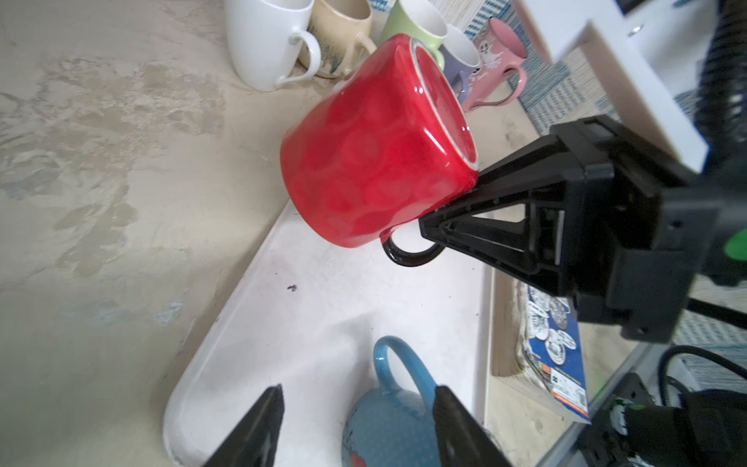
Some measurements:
Q: If the red mug at column 376, row 150 and the blue mug at column 388, row 424 were towed in a line straight toward the camera, would the blue mug at column 388, row 424 be in front?
A: no
Q: If the gripper always grabs whichever remaining object is closest to the camera, would it grab the red mug at column 376, row 150 earlier than the blue mug at column 388, row 424?
A: yes
